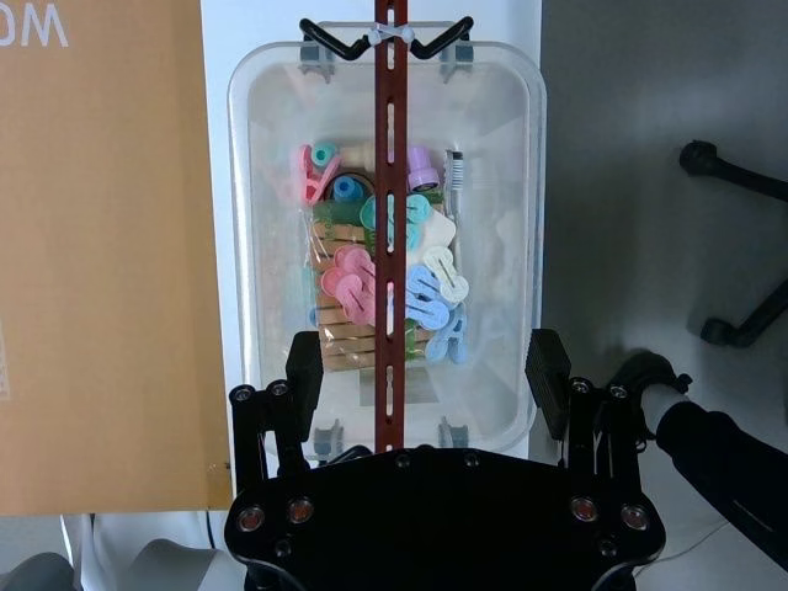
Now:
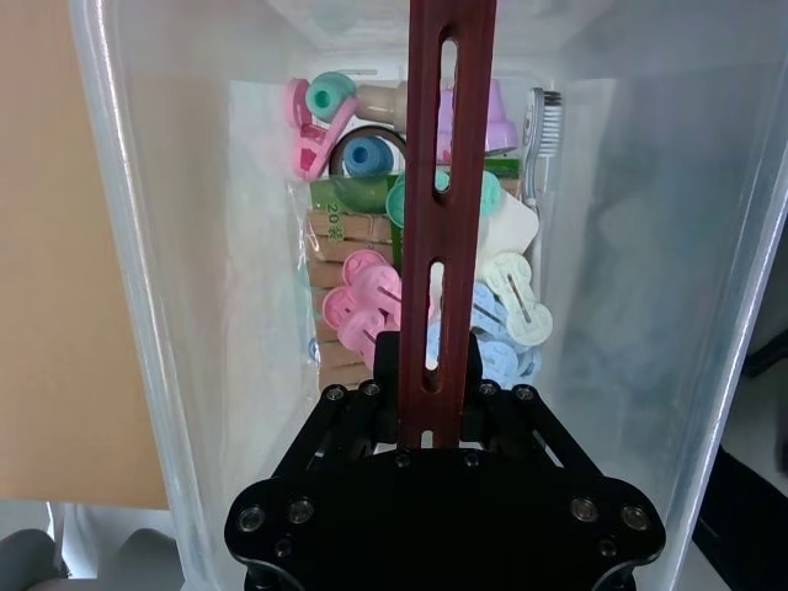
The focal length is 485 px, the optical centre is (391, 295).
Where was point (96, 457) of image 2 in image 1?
[109, 463]
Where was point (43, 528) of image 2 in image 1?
[59, 551]
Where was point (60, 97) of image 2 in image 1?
[59, 125]
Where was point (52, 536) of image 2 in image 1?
[69, 560]
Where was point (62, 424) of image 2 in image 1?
[74, 432]
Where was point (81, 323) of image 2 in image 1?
[88, 330]
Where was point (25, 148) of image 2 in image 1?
[29, 173]
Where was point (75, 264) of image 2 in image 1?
[79, 274]
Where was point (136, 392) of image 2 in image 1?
[142, 392]
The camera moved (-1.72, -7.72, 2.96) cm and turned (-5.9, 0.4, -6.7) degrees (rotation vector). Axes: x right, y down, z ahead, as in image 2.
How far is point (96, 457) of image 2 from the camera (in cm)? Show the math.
Match in image 1: (109, 463)
Lens distortion: small
Corrected for the turn = (109, 463) rotated by (5.9, -0.4, 6.7) degrees = (97, 376)
Shift in y = 376 - 457 = -81 px
Pixels from centre = 376 - 295 = 81 px
Depth = (focal length * move down - pixels from centre * move ahead) / shift = (485 * (-7.72) - 81 * 2.96) / (-81) = (-3744.2 - 239.76) / (-81) = -3983.96 / (-81) = 49.2 cm
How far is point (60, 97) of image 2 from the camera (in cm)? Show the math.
Match in image 1: (59, 125)
Lens distortion: small
Corrected for the turn = (59, 125) rotated by (5.9, -0.4, 6.7) degrees = (64, 25)
Shift in y = 25 - 97 = -72 px
Pixels from centre = 25 - 295 = -270 px
Depth = (focal length * move down - pixels from centre * move ahead) / shift = (485 * (-7.72) - (-270) * 2.96) / (-72) = (-3744.2 - (-799.2)) / (-72) = -2945 / (-72) = 40.9 cm
